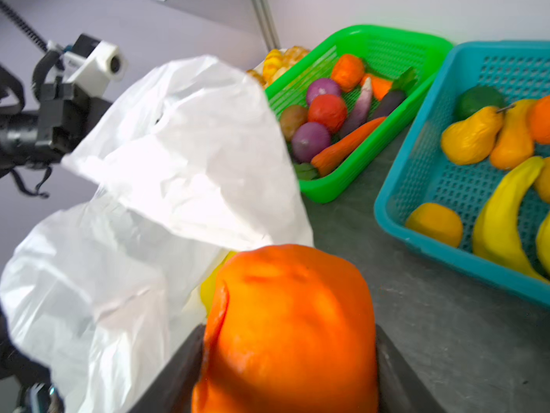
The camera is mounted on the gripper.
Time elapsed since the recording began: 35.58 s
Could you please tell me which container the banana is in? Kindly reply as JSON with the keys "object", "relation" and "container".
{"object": "banana", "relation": "in", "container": "blue basket"}
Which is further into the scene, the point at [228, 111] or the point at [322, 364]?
the point at [228, 111]
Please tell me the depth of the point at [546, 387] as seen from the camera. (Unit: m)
0.263 m
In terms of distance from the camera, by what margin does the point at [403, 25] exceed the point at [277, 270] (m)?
0.401 m
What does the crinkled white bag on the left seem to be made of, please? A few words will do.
Thin white plastic
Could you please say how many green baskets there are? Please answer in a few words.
One green basket
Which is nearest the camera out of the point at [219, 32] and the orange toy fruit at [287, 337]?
the orange toy fruit at [287, 337]
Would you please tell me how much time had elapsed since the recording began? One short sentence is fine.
The elapsed time was 35.58 s.
